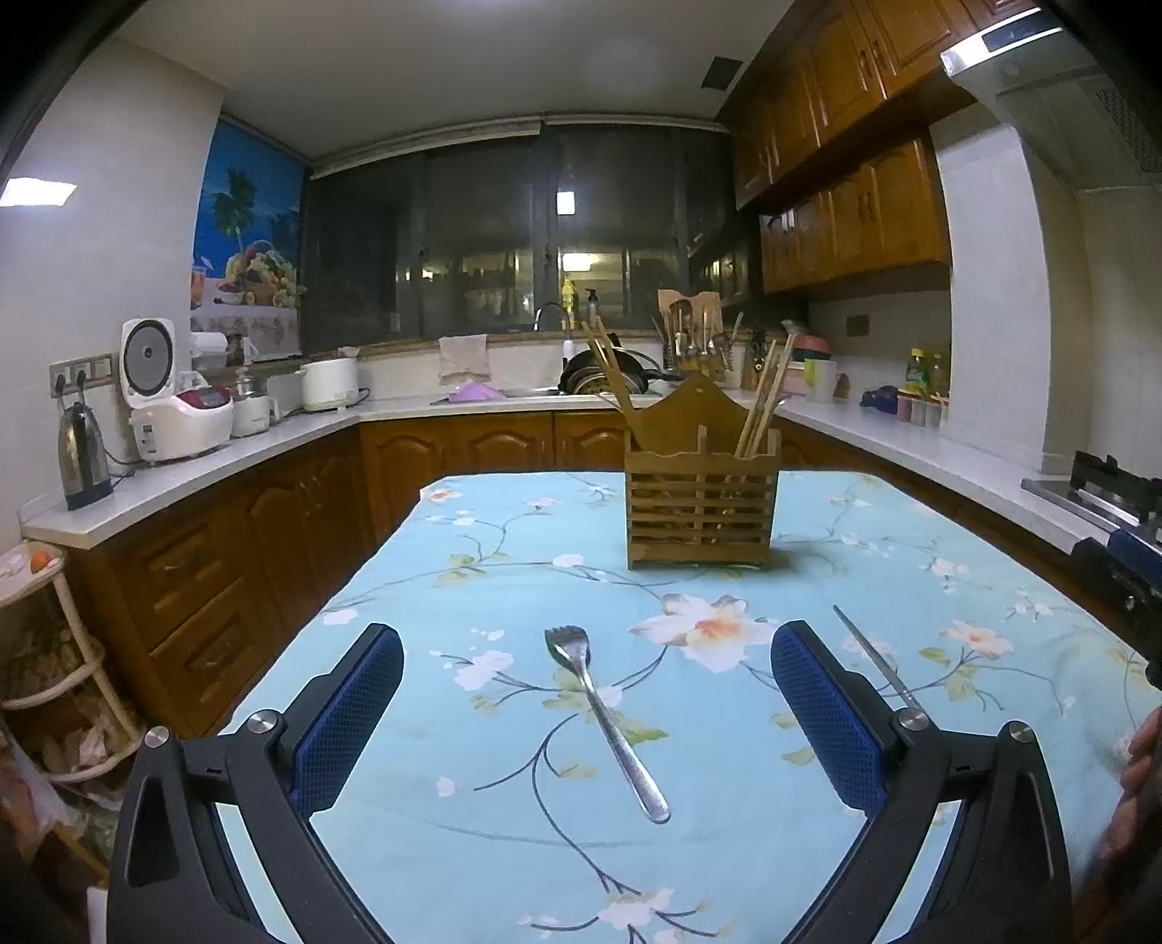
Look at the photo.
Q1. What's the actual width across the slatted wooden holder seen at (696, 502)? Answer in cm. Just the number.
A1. 14.4

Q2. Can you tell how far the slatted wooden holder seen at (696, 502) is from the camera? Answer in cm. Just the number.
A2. 40.8

